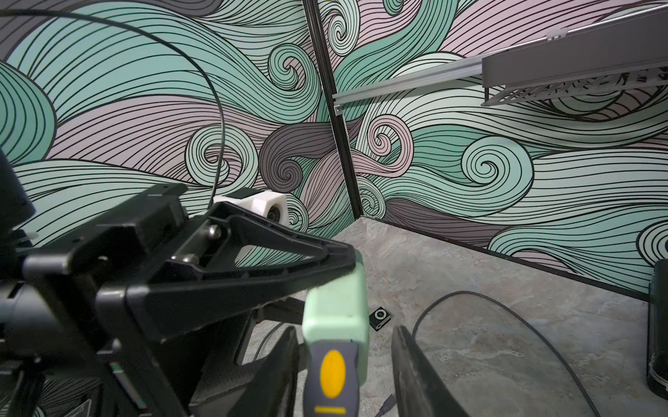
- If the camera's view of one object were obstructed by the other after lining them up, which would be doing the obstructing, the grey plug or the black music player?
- the grey plug
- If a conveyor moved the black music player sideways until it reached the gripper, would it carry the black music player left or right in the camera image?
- left
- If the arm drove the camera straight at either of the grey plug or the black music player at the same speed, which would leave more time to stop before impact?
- the black music player
